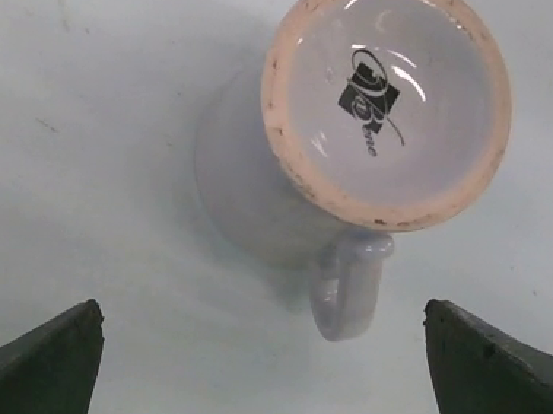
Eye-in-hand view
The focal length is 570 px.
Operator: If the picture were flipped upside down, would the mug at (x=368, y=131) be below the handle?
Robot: yes
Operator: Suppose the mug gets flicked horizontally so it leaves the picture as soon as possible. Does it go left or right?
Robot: right
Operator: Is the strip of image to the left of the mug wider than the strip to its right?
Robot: yes
